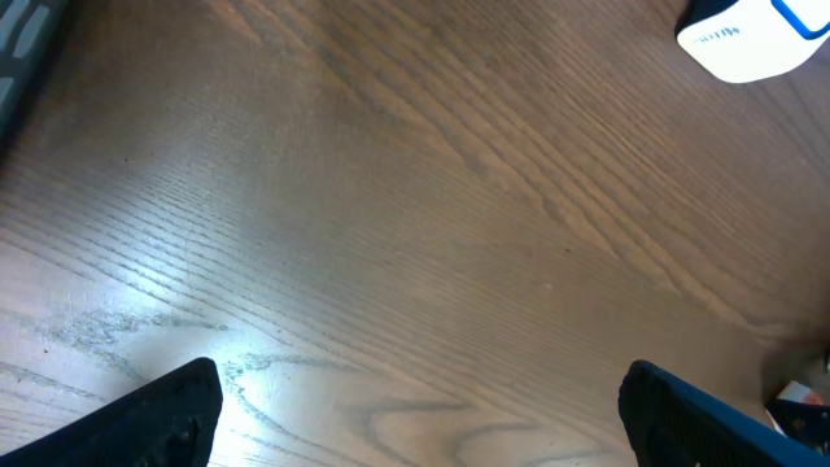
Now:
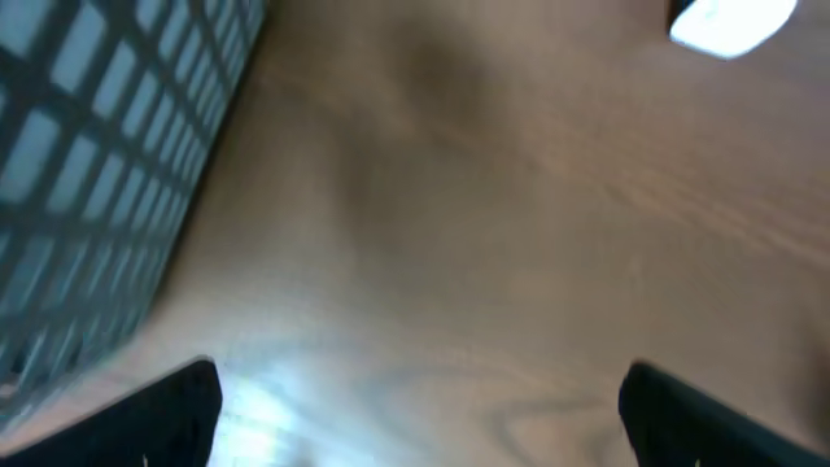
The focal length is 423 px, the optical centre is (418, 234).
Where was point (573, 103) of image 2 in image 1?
[543, 96]
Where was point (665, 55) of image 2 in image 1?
[667, 55]
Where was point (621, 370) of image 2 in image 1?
[500, 381]
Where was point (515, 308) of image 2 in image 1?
[412, 312]
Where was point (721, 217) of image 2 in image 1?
[647, 252]
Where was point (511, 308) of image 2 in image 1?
[408, 311]
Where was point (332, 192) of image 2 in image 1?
[221, 150]
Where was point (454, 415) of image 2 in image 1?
[323, 405]
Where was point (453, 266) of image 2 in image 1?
[354, 260]
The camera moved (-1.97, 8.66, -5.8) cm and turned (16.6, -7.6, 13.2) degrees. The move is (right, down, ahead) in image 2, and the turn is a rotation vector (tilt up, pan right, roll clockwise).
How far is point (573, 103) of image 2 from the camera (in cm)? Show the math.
Same point in image 1: (543, 96)
Lens distortion: small
Corrected for the turn = (543, 96) rotated by (-16.6, 7.6, -13.2) degrees = (576, 189)
Shift in y = 189 - 103 = 86 px
Pixels from centre = 189 - 234 = -45 px
Depth = (focal length * move down - pixels from centre * move ahead) / shift = (423 * 8.66 - (-45) * (-5.8)) / 86 = (3663.18 - 261) / 86 = 3402.18 / 86 = 39.6 cm
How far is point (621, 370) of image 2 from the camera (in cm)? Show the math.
Same point in image 1: (500, 381)
Lens distortion: small
Corrected for the turn = (500, 381) rotated by (-16.6, 7.6, -13.2) degrees = (633, 512)
Shift in y = 512 - 370 = 142 px
Pixels from centre = 512 - 234 = 278 px
Depth = (focal length * move down - pixels from centre * move ahead) / shift = (423 * 8.66 - 278 * (-5.8)) / 142 = (3663.18 - (-1612.4)) / 142 = 5275.58 / 142 = 37.2 cm
